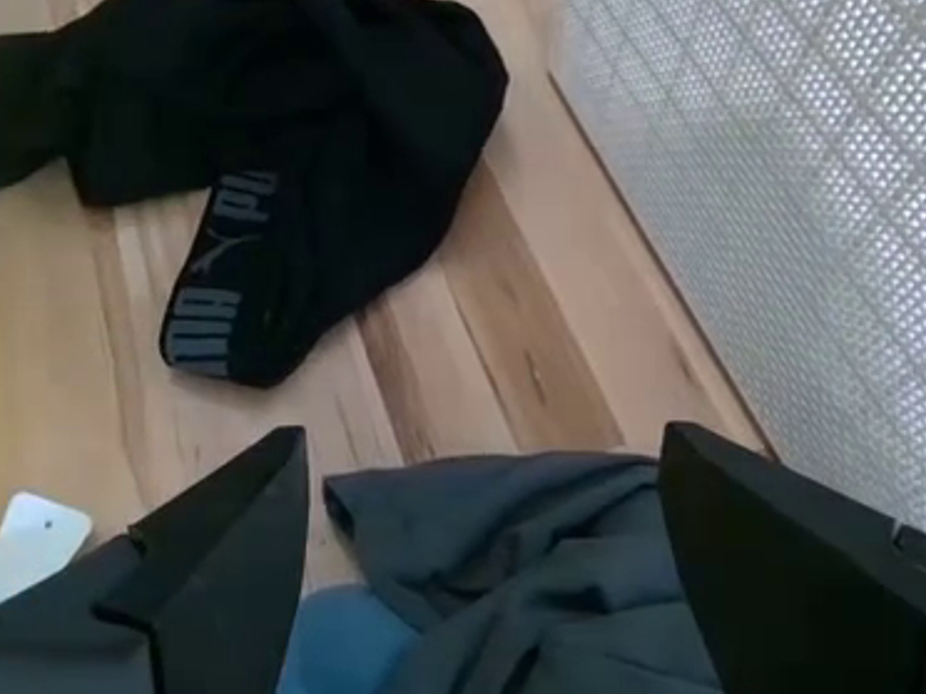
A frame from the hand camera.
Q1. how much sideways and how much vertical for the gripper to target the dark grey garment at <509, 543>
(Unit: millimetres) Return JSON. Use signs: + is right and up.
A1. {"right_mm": 16, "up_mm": -101}

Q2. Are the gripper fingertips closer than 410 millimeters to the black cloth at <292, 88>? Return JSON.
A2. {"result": true}

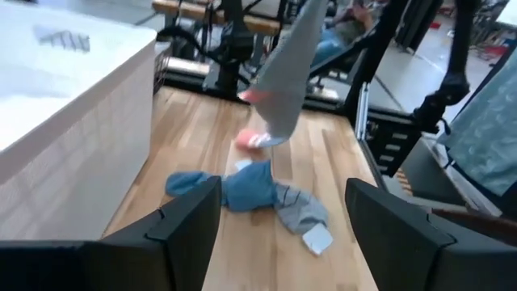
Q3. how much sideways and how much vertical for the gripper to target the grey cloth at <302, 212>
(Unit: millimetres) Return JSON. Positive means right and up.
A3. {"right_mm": 58, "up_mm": -190}

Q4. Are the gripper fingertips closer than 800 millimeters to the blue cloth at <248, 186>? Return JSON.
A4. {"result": true}

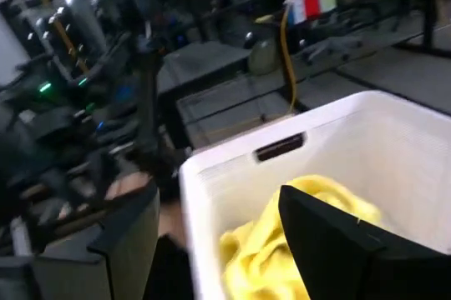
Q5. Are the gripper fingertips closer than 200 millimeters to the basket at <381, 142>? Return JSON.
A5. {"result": false}

